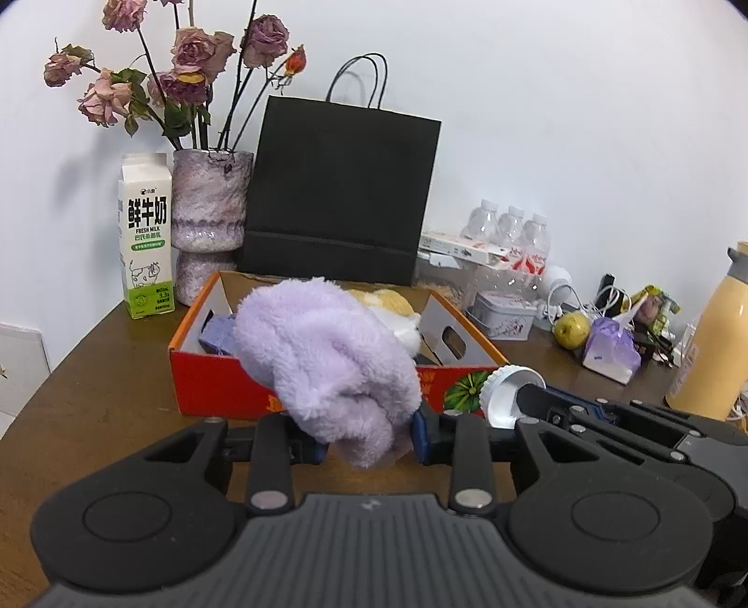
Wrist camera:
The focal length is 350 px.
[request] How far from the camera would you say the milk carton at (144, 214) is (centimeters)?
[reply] 38.0
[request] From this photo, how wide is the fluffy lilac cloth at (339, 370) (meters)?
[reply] 0.038
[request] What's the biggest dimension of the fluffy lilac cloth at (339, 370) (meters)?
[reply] 0.071
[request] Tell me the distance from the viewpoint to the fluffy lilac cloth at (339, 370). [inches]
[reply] 3.7
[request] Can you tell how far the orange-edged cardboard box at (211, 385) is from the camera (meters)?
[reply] 0.273
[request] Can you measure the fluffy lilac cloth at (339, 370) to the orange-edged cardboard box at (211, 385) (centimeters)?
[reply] 22.4
